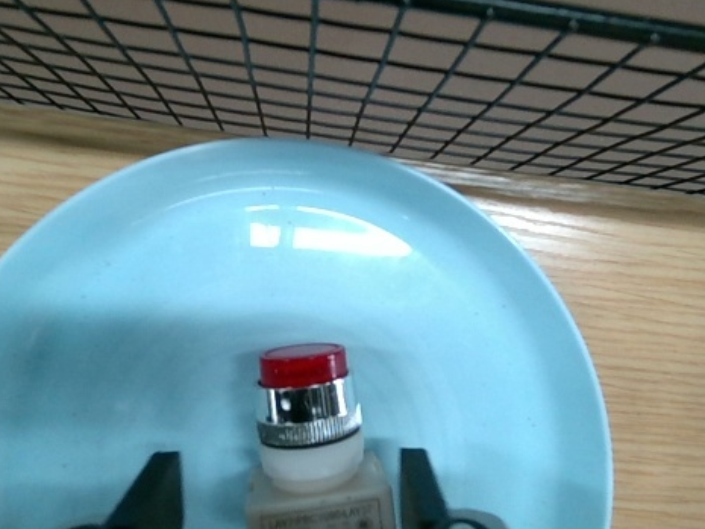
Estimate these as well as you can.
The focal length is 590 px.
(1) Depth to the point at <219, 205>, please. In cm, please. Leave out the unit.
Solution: 16
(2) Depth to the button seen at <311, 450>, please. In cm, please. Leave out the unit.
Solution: 15
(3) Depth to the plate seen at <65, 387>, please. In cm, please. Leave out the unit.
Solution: 16
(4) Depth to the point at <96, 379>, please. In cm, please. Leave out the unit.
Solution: 16
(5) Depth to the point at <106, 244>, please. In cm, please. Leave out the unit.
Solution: 16
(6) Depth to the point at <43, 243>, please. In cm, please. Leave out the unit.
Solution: 15
